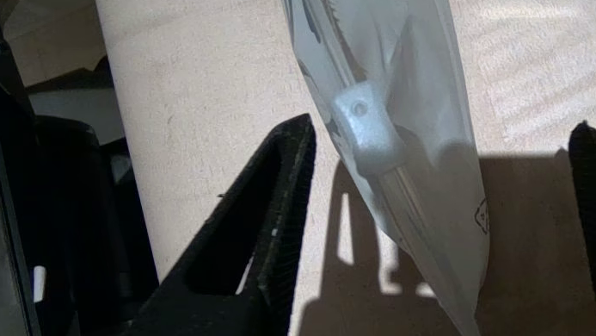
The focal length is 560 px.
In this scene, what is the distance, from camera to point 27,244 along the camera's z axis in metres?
0.357

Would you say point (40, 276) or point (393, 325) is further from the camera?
point (40, 276)

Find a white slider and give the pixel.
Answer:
(365, 126)

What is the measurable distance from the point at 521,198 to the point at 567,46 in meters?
0.047

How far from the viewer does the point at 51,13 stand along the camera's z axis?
118.1 centimetres

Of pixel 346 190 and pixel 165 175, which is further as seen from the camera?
pixel 165 175

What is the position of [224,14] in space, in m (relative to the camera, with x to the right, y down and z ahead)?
(-0.024, -0.051, 0.190)

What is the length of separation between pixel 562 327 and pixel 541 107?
6.4 cm

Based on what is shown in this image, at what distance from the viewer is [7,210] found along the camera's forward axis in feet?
1.175

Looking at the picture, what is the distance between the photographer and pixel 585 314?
0.146 metres

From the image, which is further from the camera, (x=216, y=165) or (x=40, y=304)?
(x=40, y=304)

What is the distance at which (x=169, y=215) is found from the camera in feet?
0.637

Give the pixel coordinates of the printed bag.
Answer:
(377,59)

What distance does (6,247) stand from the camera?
1.147 ft

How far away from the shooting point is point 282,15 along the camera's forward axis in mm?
183

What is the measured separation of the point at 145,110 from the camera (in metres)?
0.200

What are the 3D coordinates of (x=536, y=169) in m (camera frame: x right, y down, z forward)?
(0.070, 0.000, 0.153)

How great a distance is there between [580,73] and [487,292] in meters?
0.070

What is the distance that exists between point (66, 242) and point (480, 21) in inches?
13.18
